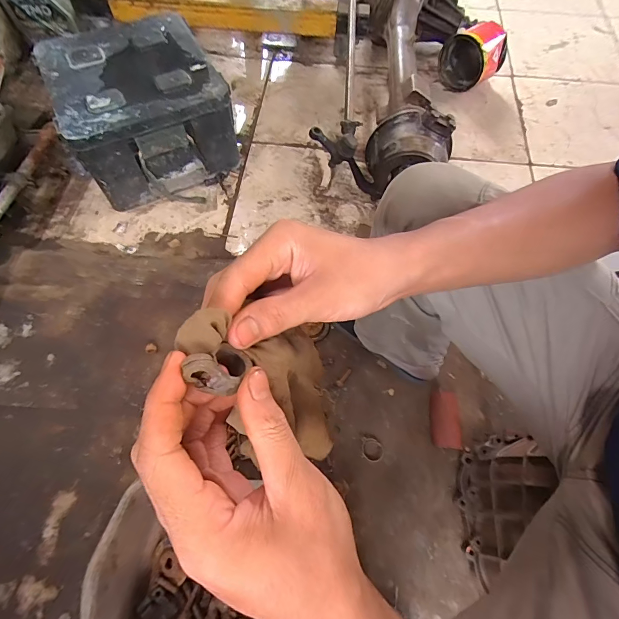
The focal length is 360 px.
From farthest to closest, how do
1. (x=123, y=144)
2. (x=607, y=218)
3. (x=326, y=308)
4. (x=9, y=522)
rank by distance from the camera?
(x=123, y=144) > (x=9, y=522) > (x=607, y=218) > (x=326, y=308)

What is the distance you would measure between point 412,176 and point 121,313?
0.686 metres

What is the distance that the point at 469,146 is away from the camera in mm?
1050

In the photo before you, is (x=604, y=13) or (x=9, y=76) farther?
(x=604, y=13)

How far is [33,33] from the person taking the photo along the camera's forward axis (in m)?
1.097

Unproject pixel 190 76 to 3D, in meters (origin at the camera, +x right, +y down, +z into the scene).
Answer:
(-0.270, -0.531, 0.822)

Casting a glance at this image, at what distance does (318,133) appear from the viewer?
0.845m

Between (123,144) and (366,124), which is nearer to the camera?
(123,144)

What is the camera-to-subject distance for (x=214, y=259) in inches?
34.31

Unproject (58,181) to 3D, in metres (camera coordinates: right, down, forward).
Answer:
(-0.655, -0.335, 0.948)

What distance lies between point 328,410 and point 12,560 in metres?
0.587

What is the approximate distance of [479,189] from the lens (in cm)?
33.8

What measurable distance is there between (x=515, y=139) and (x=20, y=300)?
1348mm

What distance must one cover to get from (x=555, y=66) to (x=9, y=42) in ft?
5.615

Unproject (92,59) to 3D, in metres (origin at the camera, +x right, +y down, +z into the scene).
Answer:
(-0.497, -0.572, 0.830)

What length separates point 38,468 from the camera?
0.675 metres

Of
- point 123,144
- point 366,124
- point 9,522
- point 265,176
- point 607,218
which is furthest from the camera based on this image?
point 366,124

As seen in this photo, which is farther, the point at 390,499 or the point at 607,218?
the point at 390,499

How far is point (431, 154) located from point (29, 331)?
0.937 m

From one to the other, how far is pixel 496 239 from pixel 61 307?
2.845 ft

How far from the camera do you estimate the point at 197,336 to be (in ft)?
0.537

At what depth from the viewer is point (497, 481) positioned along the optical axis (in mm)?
571

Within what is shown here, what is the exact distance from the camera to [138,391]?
28.75 inches
